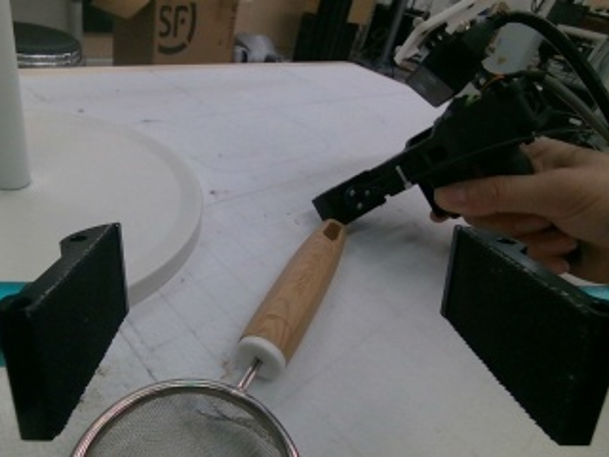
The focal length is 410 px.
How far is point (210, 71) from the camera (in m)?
0.52
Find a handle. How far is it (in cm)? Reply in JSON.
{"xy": [271, 337], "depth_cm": 16.2}
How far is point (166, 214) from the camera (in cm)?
23.2
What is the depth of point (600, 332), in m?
0.06
